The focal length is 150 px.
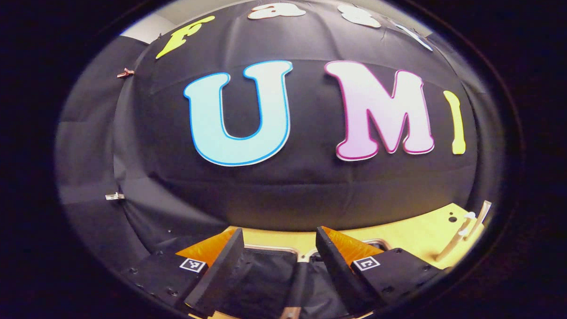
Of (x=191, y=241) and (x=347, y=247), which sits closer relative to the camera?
(x=347, y=247)

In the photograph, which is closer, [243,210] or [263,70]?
[263,70]

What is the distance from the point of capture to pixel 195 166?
423 mm

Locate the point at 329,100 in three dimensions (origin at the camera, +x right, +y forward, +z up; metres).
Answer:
(0.113, 0.337, 0.165)

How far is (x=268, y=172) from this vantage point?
395 mm

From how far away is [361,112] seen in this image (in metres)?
0.325

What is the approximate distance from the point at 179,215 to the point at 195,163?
312mm

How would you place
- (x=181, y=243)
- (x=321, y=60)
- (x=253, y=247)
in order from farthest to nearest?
1. (x=181, y=243)
2. (x=253, y=247)
3. (x=321, y=60)

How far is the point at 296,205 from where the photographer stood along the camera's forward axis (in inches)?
17.00

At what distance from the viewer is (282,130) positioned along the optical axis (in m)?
0.356

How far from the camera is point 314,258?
0.312m

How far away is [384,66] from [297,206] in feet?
1.834

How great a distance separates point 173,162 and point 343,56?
2.173 feet

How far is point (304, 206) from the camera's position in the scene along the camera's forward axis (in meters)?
0.431

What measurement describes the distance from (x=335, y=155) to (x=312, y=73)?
0.247 m

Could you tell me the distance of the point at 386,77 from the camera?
11.54 inches

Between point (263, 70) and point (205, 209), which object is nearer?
point (263, 70)

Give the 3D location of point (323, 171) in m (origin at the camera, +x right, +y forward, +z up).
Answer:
(0.102, 0.379, -0.035)

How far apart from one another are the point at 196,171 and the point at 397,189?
64.4 centimetres

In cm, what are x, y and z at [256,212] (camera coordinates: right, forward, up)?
(-8.9, 47.7, -19.9)

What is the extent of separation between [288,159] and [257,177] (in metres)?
0.103

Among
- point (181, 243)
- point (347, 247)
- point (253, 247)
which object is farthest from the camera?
point (181, 243)

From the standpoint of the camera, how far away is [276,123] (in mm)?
354
